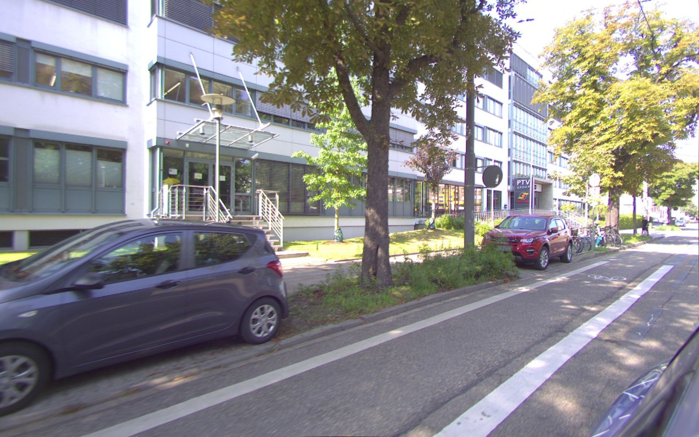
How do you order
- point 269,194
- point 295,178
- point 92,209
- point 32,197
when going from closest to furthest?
point 32,197, point 92,209, point 269,194, point 295,178

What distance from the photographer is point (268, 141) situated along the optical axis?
674 inches

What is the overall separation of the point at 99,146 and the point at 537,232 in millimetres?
15970

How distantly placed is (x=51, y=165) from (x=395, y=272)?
43.2 ft

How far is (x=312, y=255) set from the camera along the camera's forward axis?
12.6 m

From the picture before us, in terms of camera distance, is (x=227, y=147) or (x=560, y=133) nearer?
(x=227, y=147)

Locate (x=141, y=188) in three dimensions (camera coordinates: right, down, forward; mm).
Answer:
(-8424, -1020, 14993)

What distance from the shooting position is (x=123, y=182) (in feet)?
48.1

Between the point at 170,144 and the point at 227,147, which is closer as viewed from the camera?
the point at 170,144

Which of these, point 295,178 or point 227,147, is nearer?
point 227,147

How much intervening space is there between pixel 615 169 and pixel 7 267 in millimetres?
25505

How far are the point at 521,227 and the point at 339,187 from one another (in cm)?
745

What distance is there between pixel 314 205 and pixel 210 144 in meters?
6.35

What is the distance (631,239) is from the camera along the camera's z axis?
2263cm

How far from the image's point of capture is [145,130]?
14.9m

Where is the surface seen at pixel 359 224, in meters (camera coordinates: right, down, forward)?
(0.89, 0.55, 21.31)

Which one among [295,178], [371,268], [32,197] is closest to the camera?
[371,268]

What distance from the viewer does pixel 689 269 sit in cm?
1039

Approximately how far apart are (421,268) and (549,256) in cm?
519

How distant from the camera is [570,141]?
25881 millimetres

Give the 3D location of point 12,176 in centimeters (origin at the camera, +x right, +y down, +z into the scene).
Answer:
(-1137, -126, 1236)

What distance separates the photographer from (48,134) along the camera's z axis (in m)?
12.9

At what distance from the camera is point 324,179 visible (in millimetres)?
15929
